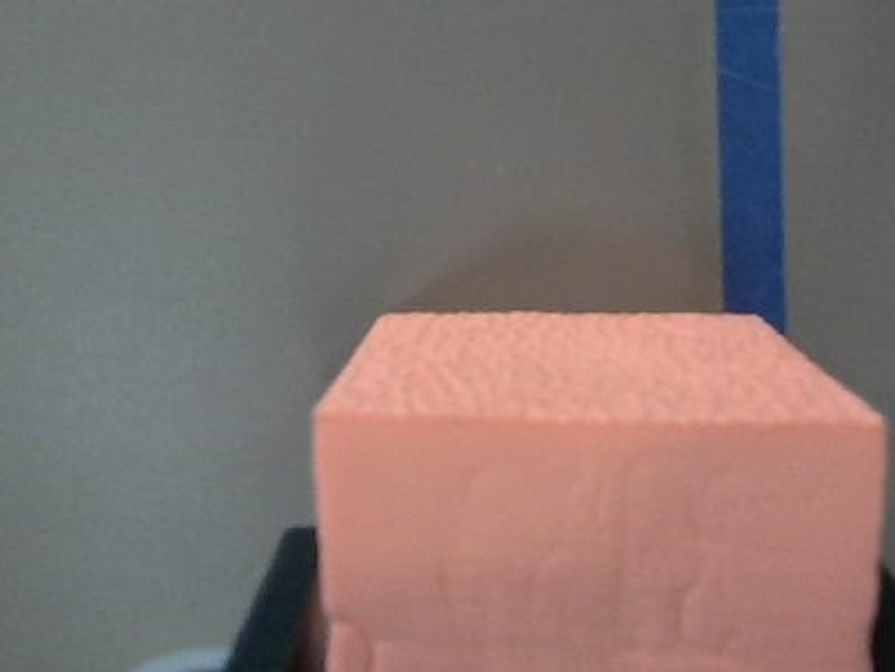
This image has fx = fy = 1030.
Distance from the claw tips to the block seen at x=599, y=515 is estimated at 6cm.
